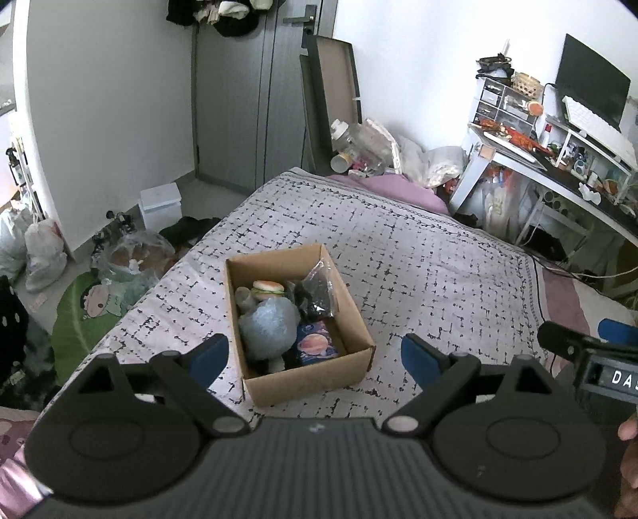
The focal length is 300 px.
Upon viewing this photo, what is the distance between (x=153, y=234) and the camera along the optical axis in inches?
45.17

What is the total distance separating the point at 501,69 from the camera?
2.339 ft

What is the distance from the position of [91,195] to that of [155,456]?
4.810 ft

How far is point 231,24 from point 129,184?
0.92 meters

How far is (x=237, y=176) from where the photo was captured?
1603 millimetres

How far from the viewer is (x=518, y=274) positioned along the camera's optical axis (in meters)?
0.61

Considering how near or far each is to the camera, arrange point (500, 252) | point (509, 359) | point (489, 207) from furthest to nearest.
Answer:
point (489, 207) > point (500, 252) > point (509, 359)

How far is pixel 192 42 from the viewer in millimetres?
1151

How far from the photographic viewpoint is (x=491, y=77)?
73.3cm

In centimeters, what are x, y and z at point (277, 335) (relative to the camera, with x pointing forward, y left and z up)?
(36.5, 4.8, -8.6)

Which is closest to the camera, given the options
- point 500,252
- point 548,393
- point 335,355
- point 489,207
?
point 548,393

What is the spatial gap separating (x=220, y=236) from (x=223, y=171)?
1.19 metres

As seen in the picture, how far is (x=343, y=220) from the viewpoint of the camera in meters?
0.68

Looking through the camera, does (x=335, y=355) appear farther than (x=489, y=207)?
No

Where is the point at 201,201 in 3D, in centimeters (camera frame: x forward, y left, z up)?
(155.0, 63.6, 36.7)

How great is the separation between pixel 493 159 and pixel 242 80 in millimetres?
1205

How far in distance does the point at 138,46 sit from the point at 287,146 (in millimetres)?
923

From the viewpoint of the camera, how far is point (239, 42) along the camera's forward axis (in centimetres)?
110.4

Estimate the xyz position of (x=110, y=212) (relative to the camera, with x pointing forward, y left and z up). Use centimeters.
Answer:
(117.3, 99.4, 26.2)

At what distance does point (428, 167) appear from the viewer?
0.90 meters

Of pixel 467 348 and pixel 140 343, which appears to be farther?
pixel 467 348

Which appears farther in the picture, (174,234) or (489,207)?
(174,234)

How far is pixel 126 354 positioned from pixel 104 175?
1142 mm
